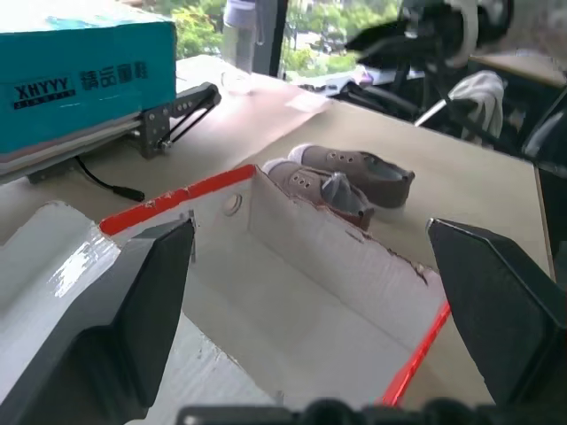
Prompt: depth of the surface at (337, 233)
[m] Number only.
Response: 0.270

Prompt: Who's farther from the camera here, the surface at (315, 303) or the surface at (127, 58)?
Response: surface at (127, 58)

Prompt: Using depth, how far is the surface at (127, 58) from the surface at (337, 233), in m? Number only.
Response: 0.295

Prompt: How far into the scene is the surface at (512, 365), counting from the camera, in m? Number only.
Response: 0.068

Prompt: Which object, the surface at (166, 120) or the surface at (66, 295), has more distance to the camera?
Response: surface at (166, 120)

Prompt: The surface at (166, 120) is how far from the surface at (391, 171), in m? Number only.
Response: 0.287

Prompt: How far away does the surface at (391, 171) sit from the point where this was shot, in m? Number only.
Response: 0.401

